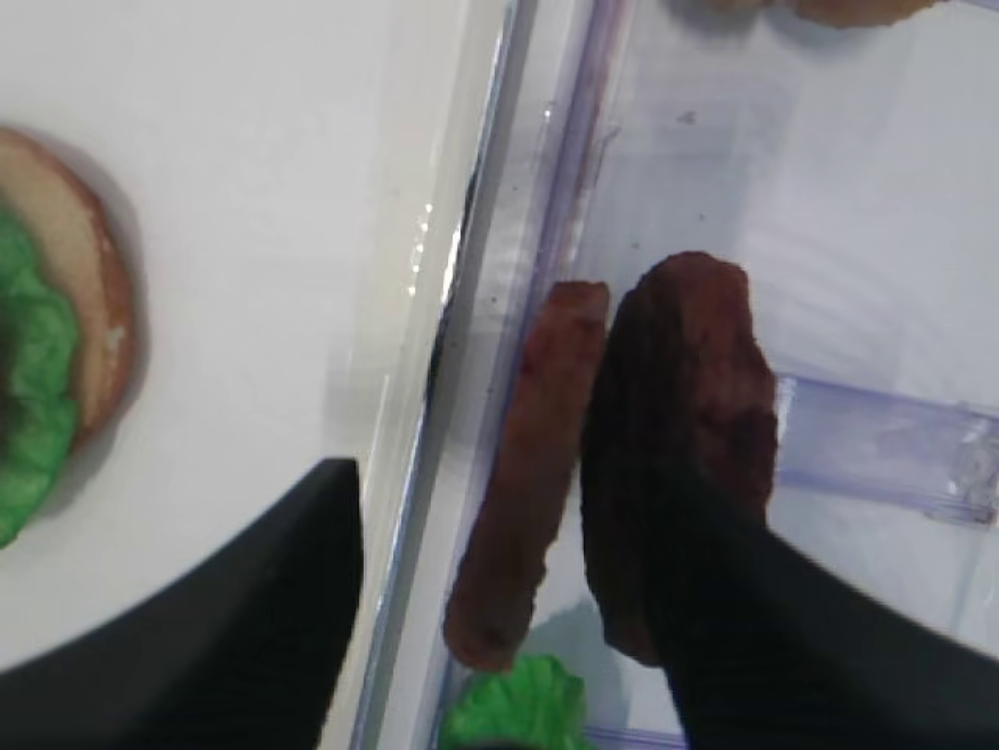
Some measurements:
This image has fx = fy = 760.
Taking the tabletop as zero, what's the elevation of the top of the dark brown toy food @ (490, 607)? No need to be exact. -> 4 inches.
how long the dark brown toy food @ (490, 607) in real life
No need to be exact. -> 3 inches.
